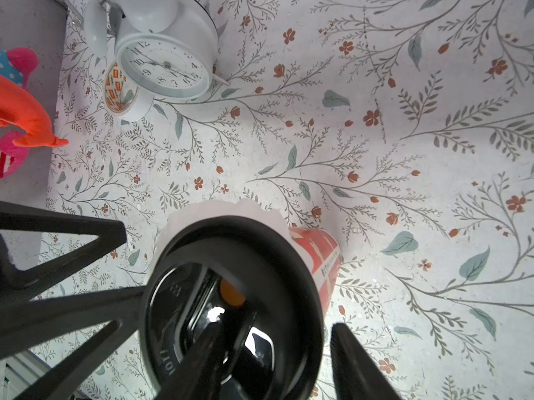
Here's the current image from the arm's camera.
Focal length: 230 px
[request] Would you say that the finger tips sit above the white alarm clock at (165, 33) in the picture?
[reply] no
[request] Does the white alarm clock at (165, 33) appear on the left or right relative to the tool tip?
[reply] left
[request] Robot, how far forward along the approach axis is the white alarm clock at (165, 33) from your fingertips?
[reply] around 8 inches
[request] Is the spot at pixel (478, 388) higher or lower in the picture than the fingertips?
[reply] lower
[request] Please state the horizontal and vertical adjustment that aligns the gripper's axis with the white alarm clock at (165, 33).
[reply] 4 inches to the left, 5 inches up
